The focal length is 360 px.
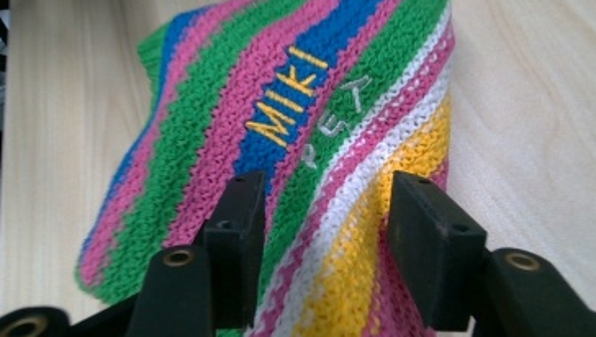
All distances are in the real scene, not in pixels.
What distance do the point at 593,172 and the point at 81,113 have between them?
0.24 metres

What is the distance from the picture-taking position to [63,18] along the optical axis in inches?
9.27

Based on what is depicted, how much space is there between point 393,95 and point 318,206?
41mm

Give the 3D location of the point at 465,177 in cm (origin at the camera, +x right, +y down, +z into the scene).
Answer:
(6.5, 0.4, 13.9)

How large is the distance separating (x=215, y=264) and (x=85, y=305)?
0.384 feet

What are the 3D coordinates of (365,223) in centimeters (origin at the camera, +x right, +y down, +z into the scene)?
(1.8, 1.5, 9.7)

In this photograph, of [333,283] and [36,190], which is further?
[36,190]

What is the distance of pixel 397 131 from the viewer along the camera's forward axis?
0.354ft

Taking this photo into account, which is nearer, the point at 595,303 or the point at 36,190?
the point at 595,303

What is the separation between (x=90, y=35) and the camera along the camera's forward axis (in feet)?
0.73

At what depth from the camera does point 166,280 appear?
0.06m

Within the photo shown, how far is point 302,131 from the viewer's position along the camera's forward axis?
0.396 feet

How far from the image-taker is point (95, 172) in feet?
0.58

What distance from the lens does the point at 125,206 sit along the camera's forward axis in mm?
123

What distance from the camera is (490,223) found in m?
0.13

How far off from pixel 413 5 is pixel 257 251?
0.09 m

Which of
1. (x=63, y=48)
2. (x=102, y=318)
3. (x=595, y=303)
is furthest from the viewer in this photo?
(x=63, y=48)

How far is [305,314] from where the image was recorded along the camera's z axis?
0.288ft

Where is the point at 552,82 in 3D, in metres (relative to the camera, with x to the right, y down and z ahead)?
(0.104, -0.035, 0.147)

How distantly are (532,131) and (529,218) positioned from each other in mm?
36

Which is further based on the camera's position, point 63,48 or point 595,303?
point 63,48

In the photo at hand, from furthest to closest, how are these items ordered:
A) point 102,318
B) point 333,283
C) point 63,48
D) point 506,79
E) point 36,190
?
point 63,48 → point 36,190 → point 506,79 → point 333,283 → point 102,318
